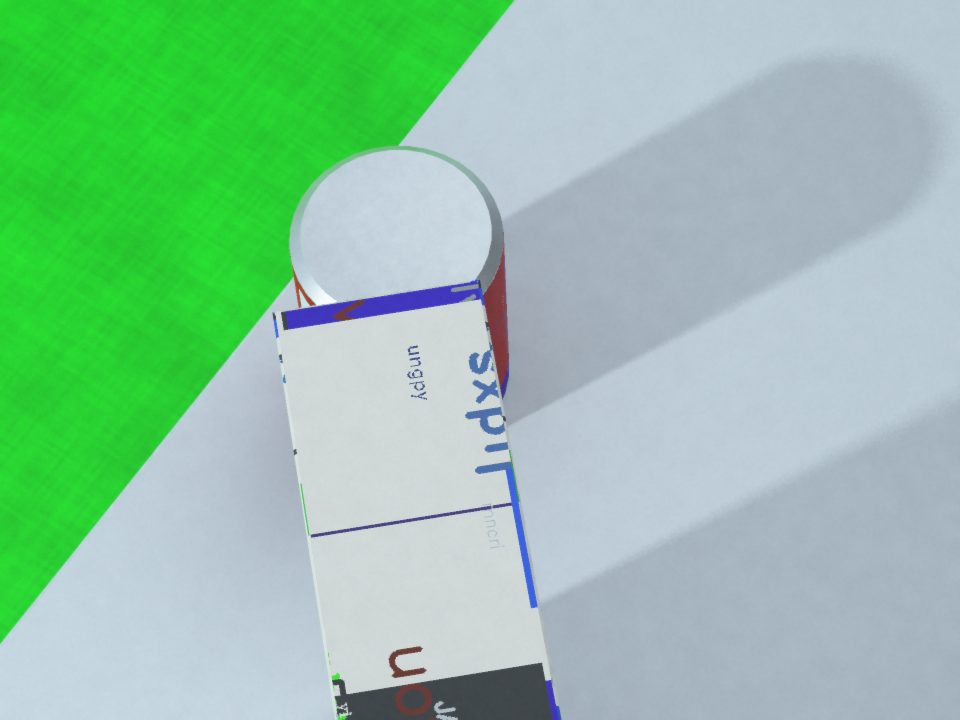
### From where this photo was taken, how far away is the point at <512, 421>?
1.28 metres

### What distance separates the point at <328, 190> from the camera?
1.20 metres

### What's the straight distance from the point at <400, 126> over to the point at <265, 423>?
0.88 metres

### If you measured from the camera, would the point at <142, 153> or the point at <827, 504> be closer?
The point at <827, 504>

### For this photo, is the point at <400, 126> or the point at <624, 499> closer to the camera?
The point at <624, 499>

